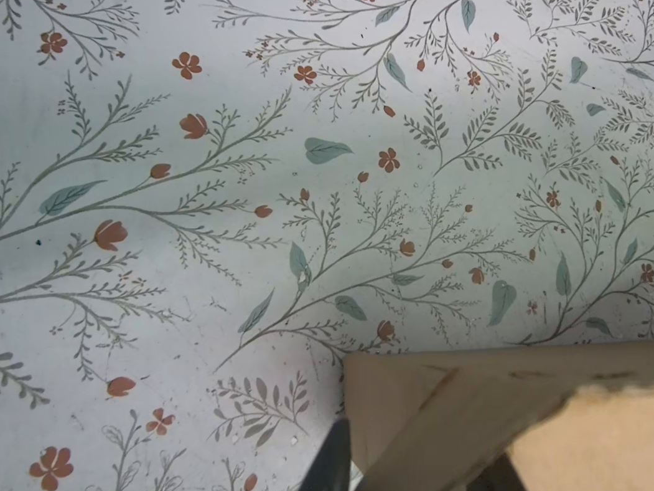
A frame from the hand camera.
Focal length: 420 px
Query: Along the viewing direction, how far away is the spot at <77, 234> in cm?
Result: 25.6
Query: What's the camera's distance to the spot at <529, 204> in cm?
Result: 31.0
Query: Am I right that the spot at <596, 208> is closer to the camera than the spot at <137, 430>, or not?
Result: no
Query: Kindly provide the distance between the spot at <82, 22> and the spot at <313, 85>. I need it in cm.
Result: 14.0
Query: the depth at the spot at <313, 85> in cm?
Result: 29.5
